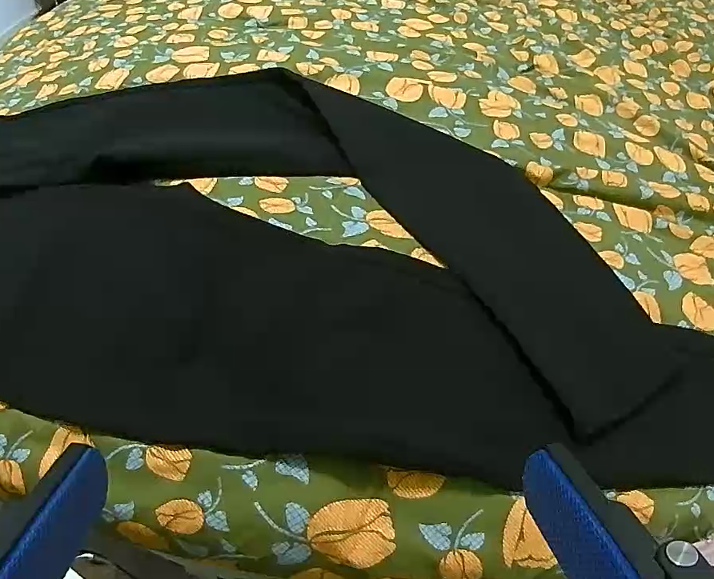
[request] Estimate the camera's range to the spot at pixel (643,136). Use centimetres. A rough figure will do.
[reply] 59
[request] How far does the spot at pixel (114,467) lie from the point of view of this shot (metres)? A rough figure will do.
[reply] 0.27
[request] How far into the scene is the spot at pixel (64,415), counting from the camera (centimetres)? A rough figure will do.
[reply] 28
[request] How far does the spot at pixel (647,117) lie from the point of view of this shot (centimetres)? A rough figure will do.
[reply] 61
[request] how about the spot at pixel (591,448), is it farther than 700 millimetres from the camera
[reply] No
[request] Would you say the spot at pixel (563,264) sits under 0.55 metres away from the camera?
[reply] Yes
